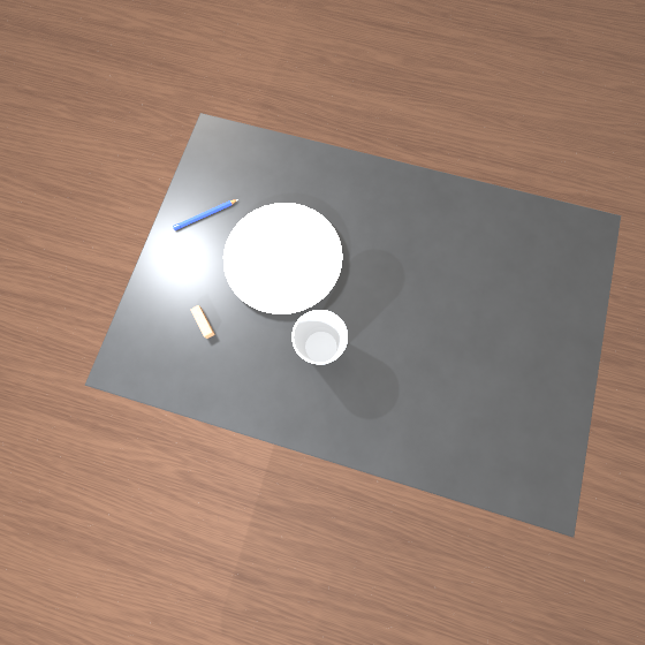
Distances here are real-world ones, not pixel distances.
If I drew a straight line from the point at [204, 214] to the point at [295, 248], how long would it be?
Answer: 16.7 centimetres.
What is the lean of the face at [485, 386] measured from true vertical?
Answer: 90 degrees.
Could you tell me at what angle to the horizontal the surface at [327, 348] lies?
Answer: 1 degree.
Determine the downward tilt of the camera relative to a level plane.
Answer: 75 degrees.
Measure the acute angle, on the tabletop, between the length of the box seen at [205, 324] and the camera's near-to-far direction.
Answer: 24 degrees.
